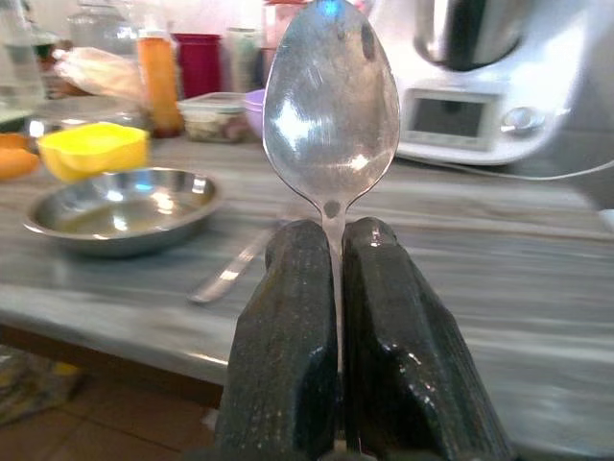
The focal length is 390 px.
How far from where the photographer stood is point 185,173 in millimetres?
401

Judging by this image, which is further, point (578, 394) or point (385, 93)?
point (578, 394)

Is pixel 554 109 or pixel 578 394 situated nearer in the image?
pixel 578 394

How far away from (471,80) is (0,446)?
1241mm

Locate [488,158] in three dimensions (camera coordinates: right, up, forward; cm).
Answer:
(22.7, 8.3, 49.5)

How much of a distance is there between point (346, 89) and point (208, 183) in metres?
0.287

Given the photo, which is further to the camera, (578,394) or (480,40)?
(480,40)

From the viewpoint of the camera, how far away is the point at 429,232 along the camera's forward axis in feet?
1.203

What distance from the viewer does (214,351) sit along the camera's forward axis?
0.759 feet

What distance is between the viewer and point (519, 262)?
32.1 centimetres

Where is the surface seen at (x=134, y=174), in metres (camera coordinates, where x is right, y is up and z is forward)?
(-0.180, 0.051, 0.399)

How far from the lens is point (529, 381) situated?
21.1 centimetres

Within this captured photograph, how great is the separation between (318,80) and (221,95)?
2.067 ft

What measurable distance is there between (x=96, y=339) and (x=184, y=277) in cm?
7.1

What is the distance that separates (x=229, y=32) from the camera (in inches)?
32.91

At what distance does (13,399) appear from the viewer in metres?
0.934

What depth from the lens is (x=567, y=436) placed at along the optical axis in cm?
18.3

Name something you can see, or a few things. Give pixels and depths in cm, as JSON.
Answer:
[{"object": "spoon", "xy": [331, 107], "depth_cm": 11.5}]
